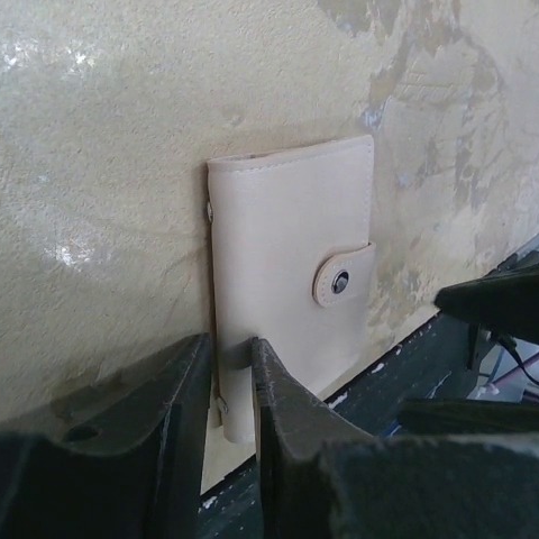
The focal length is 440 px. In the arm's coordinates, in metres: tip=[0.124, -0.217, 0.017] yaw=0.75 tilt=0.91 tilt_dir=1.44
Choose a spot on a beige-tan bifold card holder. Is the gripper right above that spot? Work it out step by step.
Beige-tan bifold card holder: pixel (294, 253)
Where the gripper would land: (228, 345)
Offset right in the picture ~ 0.022 m
Offset up in the picture ~ 0.030 m
Picture right, in the arm's axes = (cos(yaw), sin(yaw)) = (cos(0.75), sin(0.75)) = (0.732, 0.682)
Picture up, in the arm's axes = (-sin(yaw), cos(yaw)) = (-0.682, 0.732)
Move = offset right * picture right + offset up * picture up = 0.022 * (0.732, 0.682) + 0.030 * (-0.682, 0.732) = (-0.004, 0.037) m
New position = tip + move = (0.124, -0.217) + (-0.004, 0.037) = (0.120, -0.180) m
Distance to move = sqrt((-0.004)**2 + 0.037**2) = 0.037 m
Lined up (within 0.02 m)? 0.037 >= 0.02, so no
